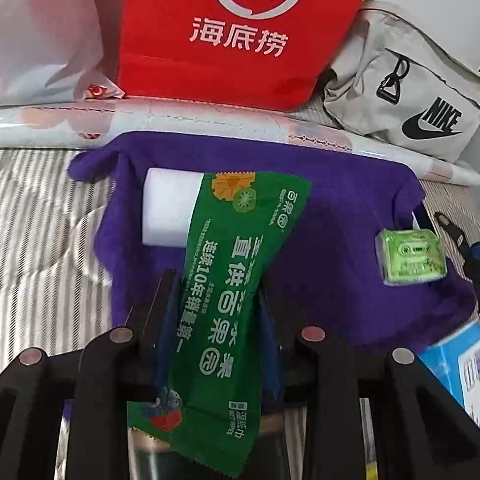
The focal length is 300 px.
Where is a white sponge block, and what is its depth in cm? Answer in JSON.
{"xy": [166, 211], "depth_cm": 19.9}
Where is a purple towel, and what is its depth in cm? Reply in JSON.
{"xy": [339, 213], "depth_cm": 28.7}
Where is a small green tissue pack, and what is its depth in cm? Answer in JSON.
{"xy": [413, 255], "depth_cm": 24.1}
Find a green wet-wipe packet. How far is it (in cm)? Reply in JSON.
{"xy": [235, 282], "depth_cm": 10.8}
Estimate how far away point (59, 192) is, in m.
0.226
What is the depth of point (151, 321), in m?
0.085
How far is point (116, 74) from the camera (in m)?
0.291
